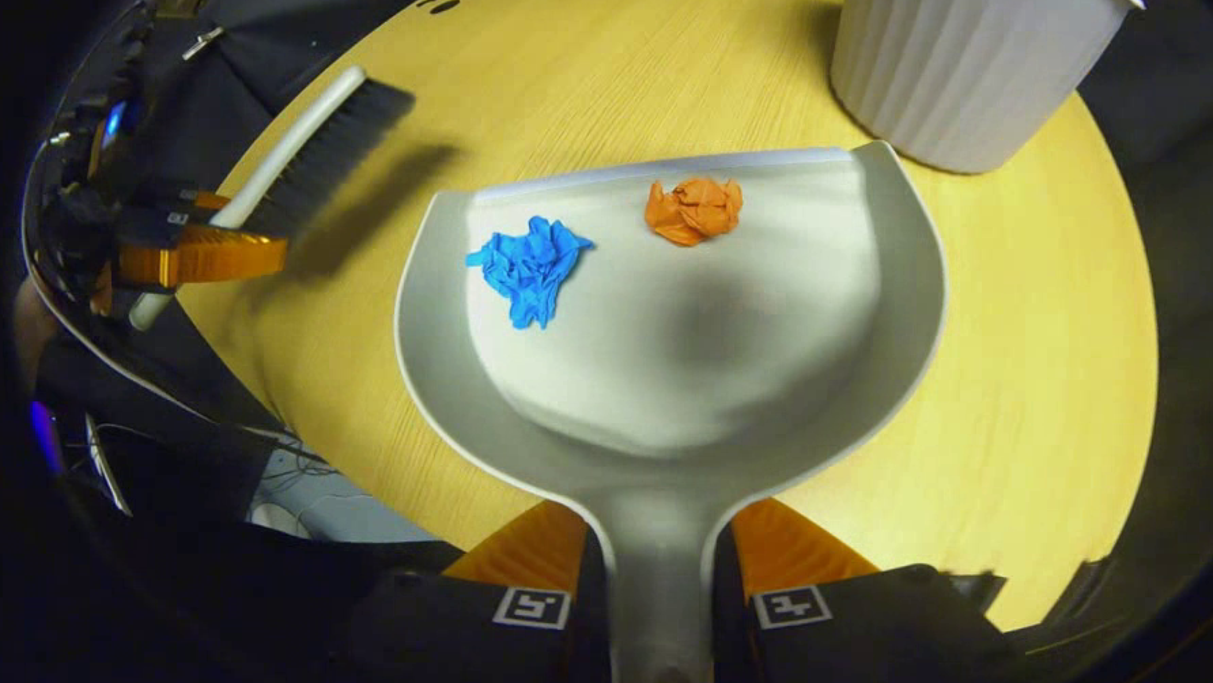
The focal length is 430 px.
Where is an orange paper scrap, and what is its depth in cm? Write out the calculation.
Pixel: (688, 215)
Edge pixels: (646, 212), (739, 212)
Size in the image = 739 − 646 = 93 px
Actual size ≈ 3.5 cm
Depth = focal length × actual size ÷ size in the image = 430 × 3.5 ÷ 93 = 16.2 cm
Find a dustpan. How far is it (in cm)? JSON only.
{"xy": [725, 361], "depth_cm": 14.5}
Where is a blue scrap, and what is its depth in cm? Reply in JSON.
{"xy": [525, 263], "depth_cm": 16.6}
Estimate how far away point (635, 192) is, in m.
0.172
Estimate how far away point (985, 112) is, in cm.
16.4
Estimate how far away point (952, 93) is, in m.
0.167
